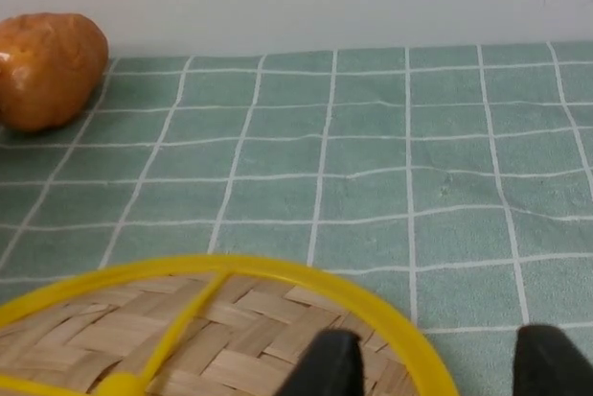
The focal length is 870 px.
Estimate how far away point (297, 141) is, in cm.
48.7
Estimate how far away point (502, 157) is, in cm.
46.6
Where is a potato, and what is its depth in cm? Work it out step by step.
Position in the image: (43, 52)
Edges: (38, 13), (38, 129)
Apparent span = 129 - 13 = 116 px
Physical span ≈ 6.6 cm
Distance from the camera = focal length · physical span / apparent span = 870 · 6.6 / 116 = 49.5 cm
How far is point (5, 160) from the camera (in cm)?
48.1
